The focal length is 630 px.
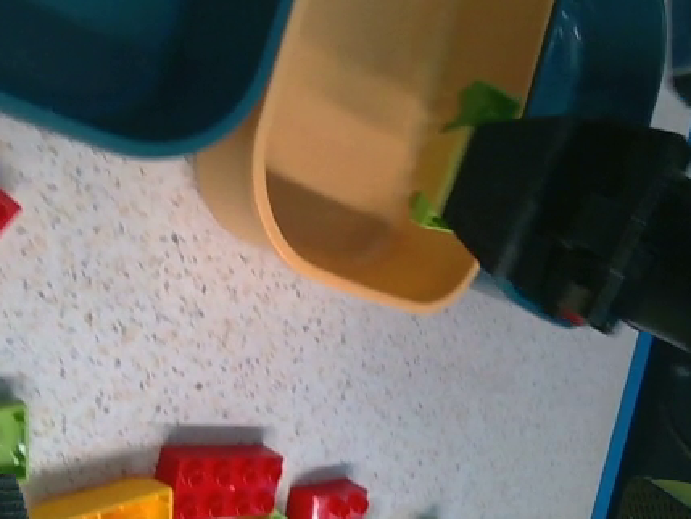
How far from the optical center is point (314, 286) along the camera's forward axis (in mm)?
348

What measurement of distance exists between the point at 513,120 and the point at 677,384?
62.2 cm

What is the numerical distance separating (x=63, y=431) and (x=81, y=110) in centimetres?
13.3

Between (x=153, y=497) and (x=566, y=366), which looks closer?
(x=153, y=497)

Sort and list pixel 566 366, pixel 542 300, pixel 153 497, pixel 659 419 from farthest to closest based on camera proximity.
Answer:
pixel 659 419 → pixel 566 366 → pixel 153 497 → pixel 542 300

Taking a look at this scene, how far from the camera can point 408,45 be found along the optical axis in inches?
14.48

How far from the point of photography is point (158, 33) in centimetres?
25.9

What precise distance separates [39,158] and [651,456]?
72.2cm

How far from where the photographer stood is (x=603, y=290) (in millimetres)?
194

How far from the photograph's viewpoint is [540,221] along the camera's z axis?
0.718 feet

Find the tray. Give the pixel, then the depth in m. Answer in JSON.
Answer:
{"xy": [393, 71], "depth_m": 0.362}

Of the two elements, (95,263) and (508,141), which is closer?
(508,141)

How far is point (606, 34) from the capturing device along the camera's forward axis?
47.9cm

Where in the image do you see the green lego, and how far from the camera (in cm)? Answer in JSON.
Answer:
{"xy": [482, 103], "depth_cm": 26.2}

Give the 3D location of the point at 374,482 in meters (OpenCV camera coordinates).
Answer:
(0.019, 0.147, 0.410)

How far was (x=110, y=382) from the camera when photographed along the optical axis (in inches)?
10.61

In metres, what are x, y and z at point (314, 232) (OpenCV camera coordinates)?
(-0.017, -0.014, 0.338)

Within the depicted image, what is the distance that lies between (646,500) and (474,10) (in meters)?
0.34

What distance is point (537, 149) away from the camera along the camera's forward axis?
216mm
